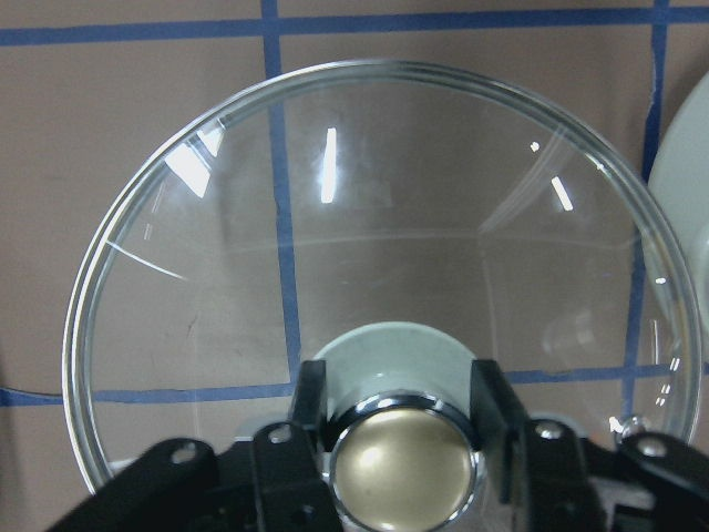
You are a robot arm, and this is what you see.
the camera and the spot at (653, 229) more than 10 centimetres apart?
Yes.
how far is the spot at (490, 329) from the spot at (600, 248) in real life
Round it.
9 centimetres.
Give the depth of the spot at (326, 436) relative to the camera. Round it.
11 centimetres.
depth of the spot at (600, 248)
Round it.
35 centimetres.
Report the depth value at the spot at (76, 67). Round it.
31 centimetres.
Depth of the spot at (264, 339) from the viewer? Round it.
36 centimetres.
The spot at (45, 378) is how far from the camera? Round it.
36 centimetres.
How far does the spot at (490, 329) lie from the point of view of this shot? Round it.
36 centimetres.
